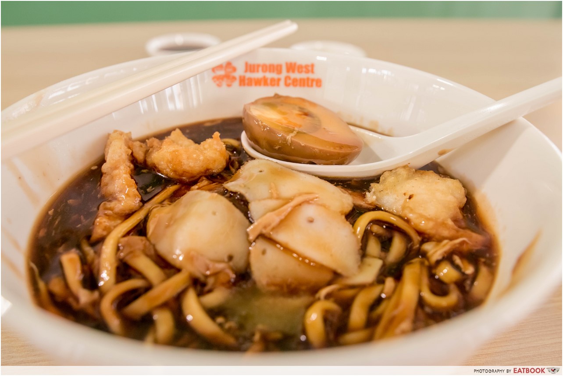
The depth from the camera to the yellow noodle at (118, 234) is 165 millimeters.
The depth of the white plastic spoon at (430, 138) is 202 millimeters.
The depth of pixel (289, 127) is 210 millimeters.
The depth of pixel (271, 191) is 173 millimeters.
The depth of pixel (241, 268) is 159 millimeters.
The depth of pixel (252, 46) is 249 millimeters.
